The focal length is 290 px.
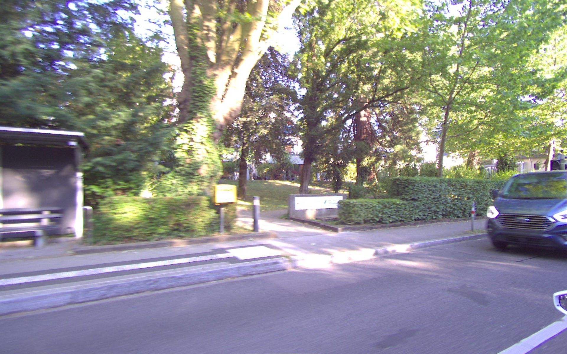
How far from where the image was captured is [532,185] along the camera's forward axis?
8394 mm

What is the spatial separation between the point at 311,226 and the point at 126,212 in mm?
5569

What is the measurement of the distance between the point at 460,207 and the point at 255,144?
15.9m

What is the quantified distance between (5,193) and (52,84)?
2.63 metres

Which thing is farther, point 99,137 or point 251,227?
point 251,227

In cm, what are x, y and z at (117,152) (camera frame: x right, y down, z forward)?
(-435, -67, 753)

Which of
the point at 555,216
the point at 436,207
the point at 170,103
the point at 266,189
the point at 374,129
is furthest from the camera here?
the point at 374,129

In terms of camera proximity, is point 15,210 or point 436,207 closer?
point 15,210

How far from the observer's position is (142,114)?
807 cm

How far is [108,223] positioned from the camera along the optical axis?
252 inches

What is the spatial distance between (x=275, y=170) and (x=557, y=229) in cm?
2853

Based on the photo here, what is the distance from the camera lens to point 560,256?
6.43 m

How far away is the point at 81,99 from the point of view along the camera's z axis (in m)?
6.51

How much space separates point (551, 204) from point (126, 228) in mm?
9826

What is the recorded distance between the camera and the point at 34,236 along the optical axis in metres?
6.67

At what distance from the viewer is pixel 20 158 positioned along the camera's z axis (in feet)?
21.8

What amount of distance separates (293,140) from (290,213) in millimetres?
7301

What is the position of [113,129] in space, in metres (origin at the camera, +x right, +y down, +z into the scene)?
(-4.46, -1.25, 7.52)

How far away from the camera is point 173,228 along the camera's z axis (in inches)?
289

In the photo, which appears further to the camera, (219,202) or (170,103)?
(170,103)

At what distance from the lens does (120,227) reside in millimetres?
6628

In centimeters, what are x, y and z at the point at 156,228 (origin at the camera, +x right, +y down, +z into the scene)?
(-311, 114, 698)

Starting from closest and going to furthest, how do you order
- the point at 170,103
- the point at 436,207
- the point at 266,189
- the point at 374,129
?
the point at 170,103 → the point at 436,207 → the point at 266,189 → the point at 374,129
